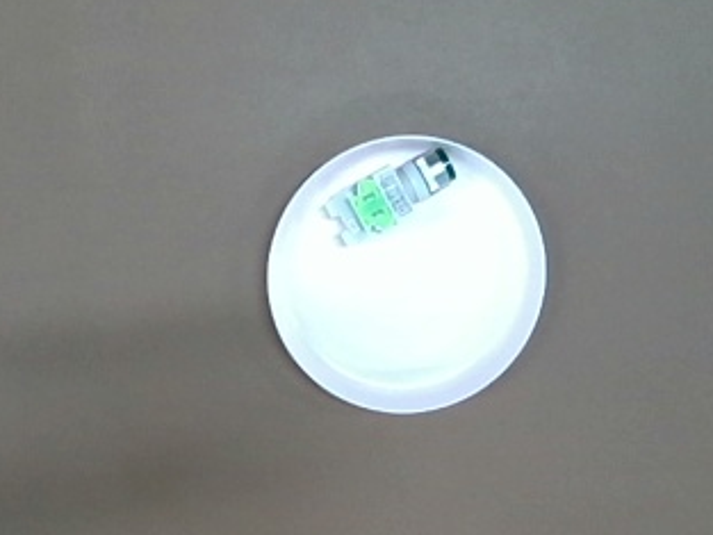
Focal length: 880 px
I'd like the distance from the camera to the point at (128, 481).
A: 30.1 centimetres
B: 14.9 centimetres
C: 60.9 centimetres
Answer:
C: 60.9 centimetres
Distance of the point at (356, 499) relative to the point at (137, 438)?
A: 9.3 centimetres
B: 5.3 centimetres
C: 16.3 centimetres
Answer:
C: 16.3 centimetres
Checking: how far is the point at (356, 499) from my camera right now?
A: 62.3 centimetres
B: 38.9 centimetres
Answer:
A: 62.3 centimetres
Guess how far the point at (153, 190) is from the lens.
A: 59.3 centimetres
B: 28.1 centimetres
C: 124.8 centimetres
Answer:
A: 59.3 centimetres
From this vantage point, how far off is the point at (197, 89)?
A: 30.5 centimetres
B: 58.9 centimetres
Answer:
B: 58.9 centimetres
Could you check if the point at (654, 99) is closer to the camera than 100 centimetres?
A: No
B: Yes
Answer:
B: Yes
